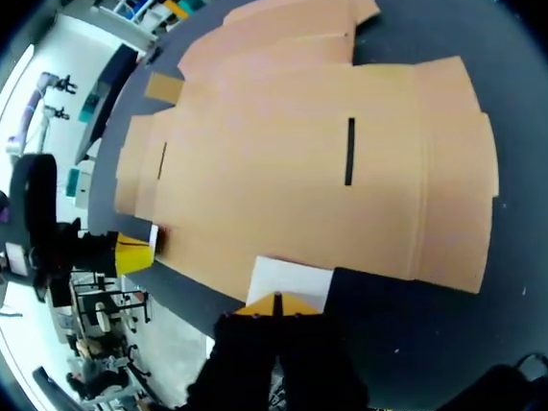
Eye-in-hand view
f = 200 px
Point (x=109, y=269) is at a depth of 118 millimeters.
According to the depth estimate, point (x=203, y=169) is 164 millimeters from the camera.
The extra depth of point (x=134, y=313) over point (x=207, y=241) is 1415 millimeters.
